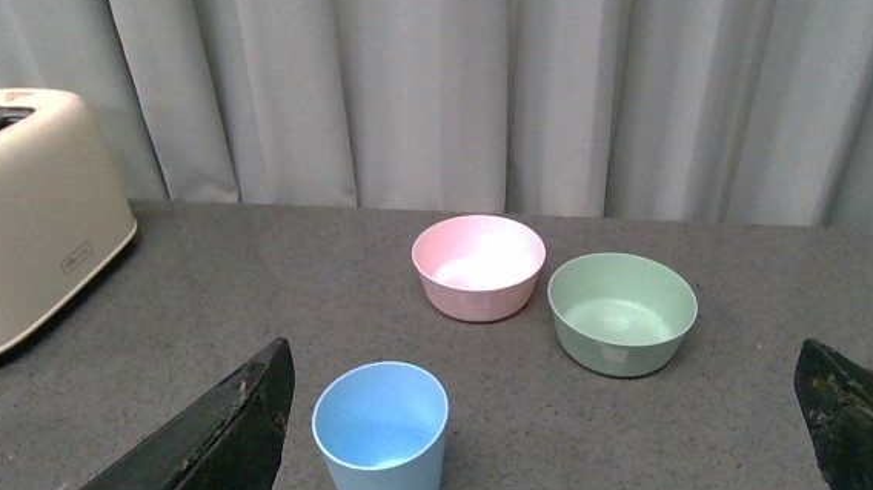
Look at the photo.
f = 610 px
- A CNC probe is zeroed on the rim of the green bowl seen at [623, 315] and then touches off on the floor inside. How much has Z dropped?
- 1.7 inches
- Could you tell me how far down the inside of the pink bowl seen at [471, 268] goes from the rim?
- 1.7 inches
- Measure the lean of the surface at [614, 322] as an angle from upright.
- 83 degrees
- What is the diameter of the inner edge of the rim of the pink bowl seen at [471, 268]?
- 4.4 inches
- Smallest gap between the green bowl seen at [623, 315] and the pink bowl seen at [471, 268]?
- 0.5 inches
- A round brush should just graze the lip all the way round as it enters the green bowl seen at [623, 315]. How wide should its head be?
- 4.3 inches
